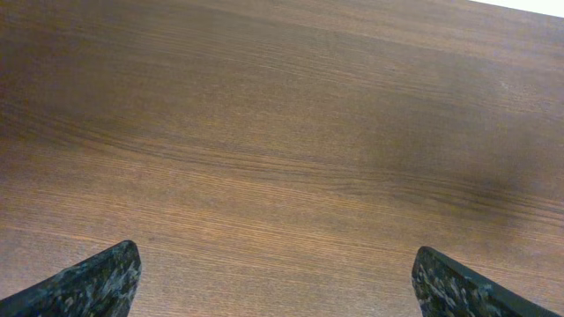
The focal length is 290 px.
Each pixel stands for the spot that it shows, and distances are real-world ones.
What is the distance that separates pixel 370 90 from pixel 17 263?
18.67 inches

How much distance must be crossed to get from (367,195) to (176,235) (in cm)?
23.1

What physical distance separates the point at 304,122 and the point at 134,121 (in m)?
0.222

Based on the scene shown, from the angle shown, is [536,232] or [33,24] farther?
[33,24]

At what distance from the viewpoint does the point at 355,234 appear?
13.27 inches

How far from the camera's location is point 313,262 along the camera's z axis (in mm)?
320

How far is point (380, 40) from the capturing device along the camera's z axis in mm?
474

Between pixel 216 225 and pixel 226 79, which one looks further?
pixel 226 79

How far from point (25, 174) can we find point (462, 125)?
0.572 meters

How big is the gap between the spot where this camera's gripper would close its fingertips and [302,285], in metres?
0.239

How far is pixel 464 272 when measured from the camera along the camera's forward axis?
0.074 metres

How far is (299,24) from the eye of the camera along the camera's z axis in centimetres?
46.8

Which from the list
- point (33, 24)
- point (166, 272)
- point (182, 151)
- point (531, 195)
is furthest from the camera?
point (33, 24)

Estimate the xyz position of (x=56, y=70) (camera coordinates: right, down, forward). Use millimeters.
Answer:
(-308, -120, 385)

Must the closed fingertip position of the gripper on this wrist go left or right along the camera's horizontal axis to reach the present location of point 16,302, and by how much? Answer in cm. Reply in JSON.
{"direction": "left", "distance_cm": 5.3}

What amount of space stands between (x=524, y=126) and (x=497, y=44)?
0.168m

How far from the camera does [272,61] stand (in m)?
0.430

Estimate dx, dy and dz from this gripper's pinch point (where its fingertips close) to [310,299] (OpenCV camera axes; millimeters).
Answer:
(30, 117, 209)

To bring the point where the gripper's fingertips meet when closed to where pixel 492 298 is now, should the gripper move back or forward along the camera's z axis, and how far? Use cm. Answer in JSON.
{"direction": "back", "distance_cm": 3.1}

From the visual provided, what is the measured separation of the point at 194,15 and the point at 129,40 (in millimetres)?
105

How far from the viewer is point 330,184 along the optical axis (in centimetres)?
35.9

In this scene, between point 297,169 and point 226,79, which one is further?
point 226,79

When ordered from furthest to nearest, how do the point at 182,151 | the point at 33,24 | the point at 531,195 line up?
the point at 33,24, the point at 531,195, the point at 182,151

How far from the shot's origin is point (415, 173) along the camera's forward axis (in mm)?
379

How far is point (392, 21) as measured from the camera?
495mm

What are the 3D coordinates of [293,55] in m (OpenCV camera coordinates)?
(0.017, -0.160, 0.440)

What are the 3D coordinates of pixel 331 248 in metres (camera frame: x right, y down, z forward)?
(0.056, 0.103, 0.328)
